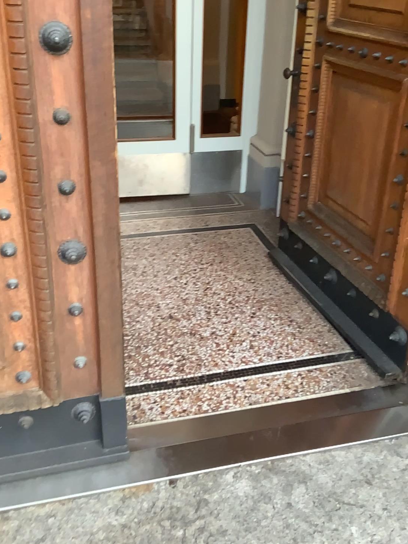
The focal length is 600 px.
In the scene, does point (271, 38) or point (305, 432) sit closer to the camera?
point (305, 432)

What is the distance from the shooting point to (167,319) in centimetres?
282

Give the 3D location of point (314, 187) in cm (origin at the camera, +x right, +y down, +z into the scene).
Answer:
(54, -42, 294)

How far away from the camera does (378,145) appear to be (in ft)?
7.71

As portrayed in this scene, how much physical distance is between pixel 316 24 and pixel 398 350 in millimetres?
1485

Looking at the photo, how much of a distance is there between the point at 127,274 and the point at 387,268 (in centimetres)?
138

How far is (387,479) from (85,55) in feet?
5.27

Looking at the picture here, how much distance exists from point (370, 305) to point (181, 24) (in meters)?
2.20

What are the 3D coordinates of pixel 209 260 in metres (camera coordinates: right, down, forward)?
(0.03, -0.06, 3.36)

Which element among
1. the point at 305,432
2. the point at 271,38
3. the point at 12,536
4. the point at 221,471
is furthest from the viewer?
the point at 271,38

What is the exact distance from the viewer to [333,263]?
2804 mm

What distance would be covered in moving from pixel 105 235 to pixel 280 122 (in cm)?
253

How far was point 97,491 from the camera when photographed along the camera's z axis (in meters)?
1.92

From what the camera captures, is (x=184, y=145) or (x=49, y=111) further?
(x=184, y=145)

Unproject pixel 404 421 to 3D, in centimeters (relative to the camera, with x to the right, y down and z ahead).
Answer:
(74, 55, 223)

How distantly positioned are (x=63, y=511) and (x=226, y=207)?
2.52 m

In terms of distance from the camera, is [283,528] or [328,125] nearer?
[283,528]

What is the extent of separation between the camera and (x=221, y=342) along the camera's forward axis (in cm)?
268

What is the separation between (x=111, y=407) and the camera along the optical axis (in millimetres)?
1984

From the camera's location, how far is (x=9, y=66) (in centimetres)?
142

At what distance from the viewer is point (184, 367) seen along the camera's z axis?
251cm

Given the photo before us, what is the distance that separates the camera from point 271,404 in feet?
7.61

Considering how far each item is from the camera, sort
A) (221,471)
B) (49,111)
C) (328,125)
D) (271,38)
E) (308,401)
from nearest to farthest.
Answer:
(49,111), (221,471), (308,401), (328,125), (271,38)
